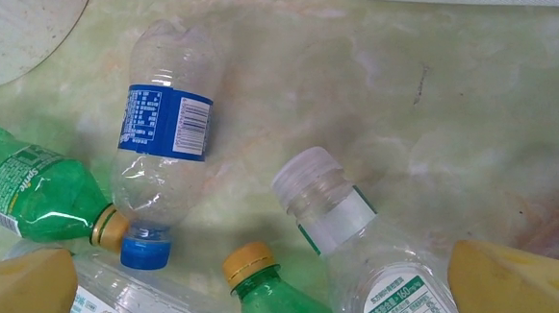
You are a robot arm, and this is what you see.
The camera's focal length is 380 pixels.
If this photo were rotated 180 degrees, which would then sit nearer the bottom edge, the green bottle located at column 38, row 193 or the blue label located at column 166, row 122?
the blue label
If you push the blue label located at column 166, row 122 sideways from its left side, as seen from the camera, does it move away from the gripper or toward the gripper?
toward the gripper
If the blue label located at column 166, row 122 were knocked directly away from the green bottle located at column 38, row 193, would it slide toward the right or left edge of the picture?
right
